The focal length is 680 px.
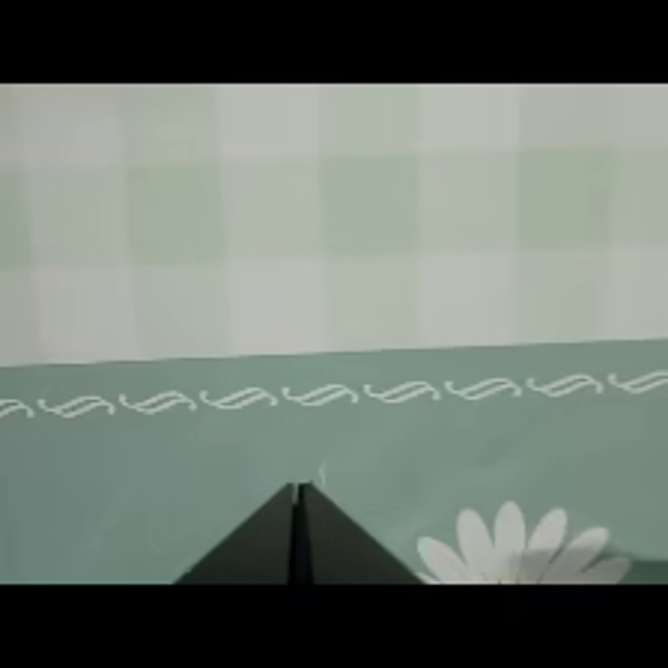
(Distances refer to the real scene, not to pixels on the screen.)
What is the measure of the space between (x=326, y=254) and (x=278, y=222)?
25mm

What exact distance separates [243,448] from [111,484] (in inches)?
2.52

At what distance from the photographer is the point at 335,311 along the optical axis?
305 mm

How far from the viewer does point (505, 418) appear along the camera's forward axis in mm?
316

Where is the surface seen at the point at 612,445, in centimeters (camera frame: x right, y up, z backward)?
(15.0, -3.5, -31.9)

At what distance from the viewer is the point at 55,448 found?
31.6 cm

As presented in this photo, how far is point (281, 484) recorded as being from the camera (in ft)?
1.059

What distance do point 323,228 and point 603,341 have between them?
13.6 cm

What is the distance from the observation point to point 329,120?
0.288 metres

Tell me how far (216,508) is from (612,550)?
19.1 cm

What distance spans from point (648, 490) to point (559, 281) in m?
0.110

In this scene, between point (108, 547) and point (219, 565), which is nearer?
point (219, 565)

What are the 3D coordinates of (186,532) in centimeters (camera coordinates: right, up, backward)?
(-5.0, -7.7, -32.7)

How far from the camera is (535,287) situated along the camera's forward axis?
303 millimetres

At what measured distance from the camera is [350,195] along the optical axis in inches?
11.62

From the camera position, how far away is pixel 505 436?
318 mm

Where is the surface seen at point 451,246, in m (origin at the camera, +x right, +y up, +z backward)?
(0.071, 0.055, -0.299)

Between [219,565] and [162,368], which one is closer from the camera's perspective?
[219,565]

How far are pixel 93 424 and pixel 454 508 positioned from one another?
17.4 centimetres

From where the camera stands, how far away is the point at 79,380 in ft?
1.016

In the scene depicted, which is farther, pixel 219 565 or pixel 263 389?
pixel 263 389
